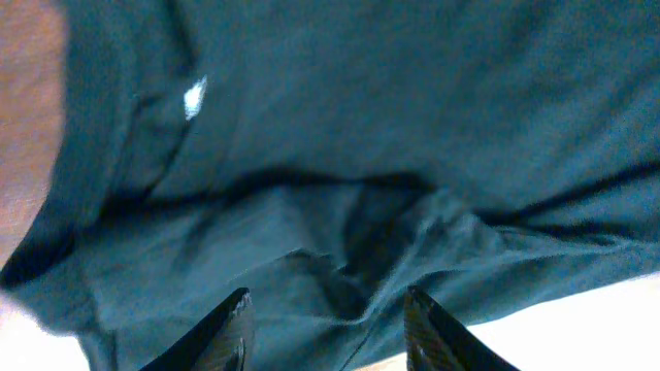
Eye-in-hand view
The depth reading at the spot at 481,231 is 153 millimeters.
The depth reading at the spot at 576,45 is 150 millimeters.
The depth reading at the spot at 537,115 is 154 millimeters.
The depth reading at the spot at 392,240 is 147 millimeters.
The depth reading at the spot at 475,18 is 138 millimeters.
